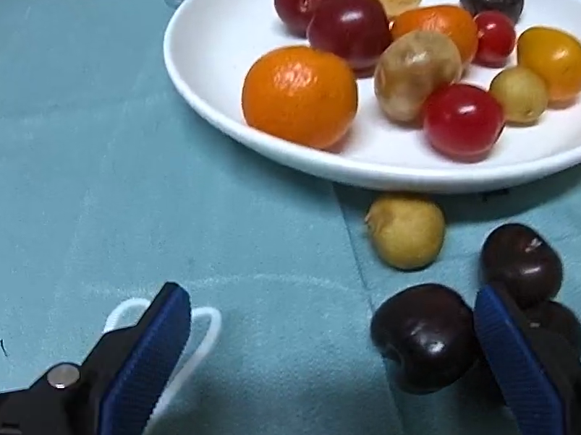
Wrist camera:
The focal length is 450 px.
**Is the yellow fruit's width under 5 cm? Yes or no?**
yes

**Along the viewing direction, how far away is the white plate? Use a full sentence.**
Relative to the camera, the white plate sits at a depth of 22.3 cm.

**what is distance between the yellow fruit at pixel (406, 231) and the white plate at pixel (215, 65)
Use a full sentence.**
The Euclidean distance from the yellow fruit to the white plate measures 13.9 cm.

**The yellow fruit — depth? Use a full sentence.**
From the viewpoint of this photo, the yellow fruit is 14.3 cm away.

